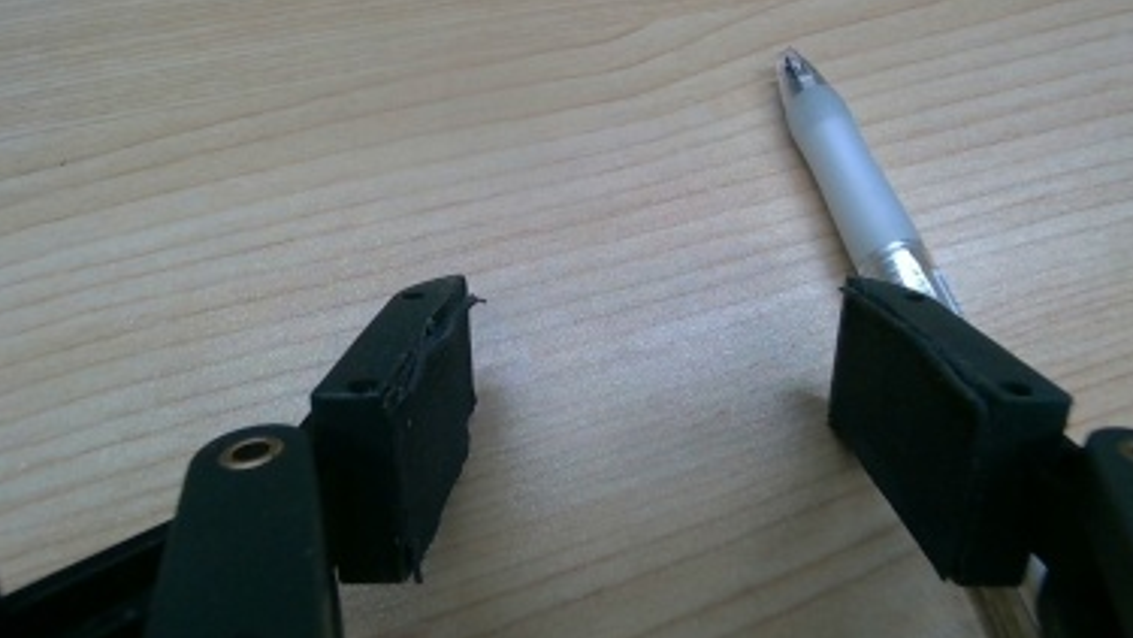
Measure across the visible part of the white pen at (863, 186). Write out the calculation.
Actual span ≈ 1.1 cm
Edges: (830, 206), (882, 176)
Apparent span = sqrt((882 - 830)^2 + (206 - 176)^2) = 60 px
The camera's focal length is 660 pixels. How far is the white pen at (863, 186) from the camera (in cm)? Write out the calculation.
Distance from the camera = focal length * actual span / apparent span = 660 * 1.1 / 60 = 12.1 cm
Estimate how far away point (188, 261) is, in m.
0.121
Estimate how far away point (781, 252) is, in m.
0.122
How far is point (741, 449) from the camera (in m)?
0.103
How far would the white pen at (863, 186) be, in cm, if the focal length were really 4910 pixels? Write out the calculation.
Distance from the camera = focal length * actual span / apparent span = 4910 * 1.1 / 60 = 90.0 cm
